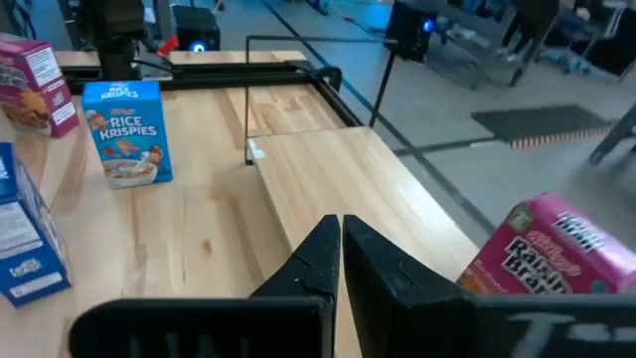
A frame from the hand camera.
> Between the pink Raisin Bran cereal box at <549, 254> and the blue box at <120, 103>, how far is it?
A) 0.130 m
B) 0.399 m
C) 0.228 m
B) 0.399 m
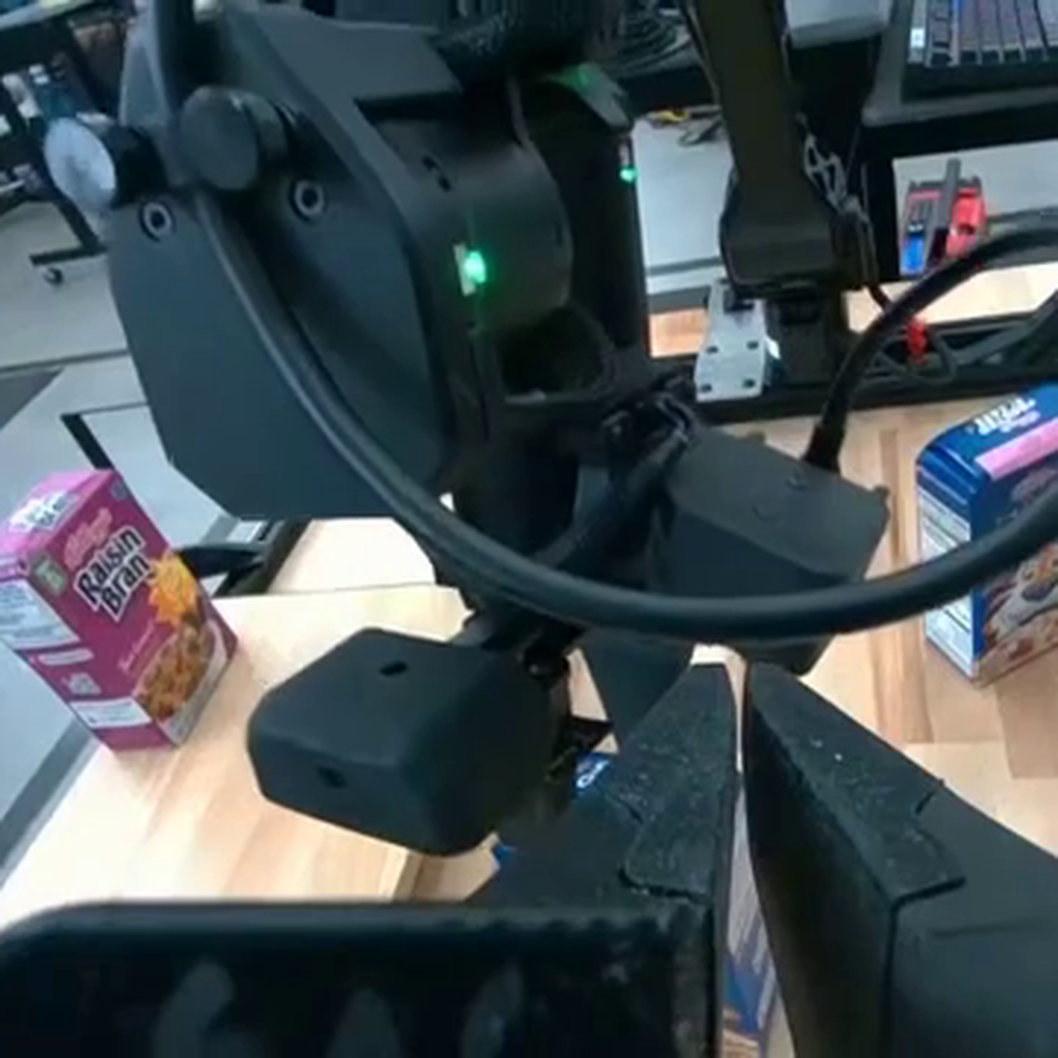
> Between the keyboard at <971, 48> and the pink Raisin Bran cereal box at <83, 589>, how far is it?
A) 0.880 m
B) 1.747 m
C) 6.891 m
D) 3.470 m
A) 0.880 m
